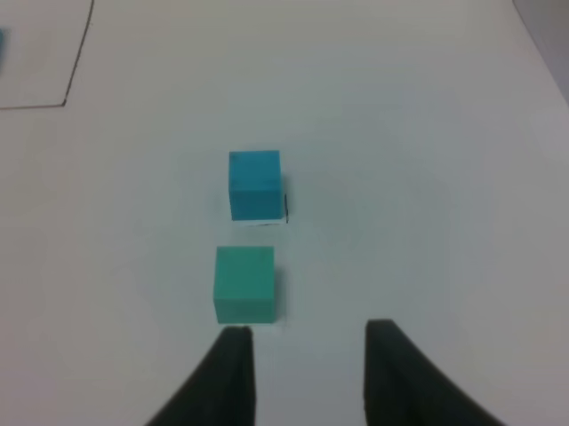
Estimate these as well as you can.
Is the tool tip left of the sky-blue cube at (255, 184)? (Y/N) N
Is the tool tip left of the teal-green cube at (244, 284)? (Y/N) N
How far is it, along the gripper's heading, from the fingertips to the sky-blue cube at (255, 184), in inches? 11.4in
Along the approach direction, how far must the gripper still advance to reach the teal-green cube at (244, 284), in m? 0.216m
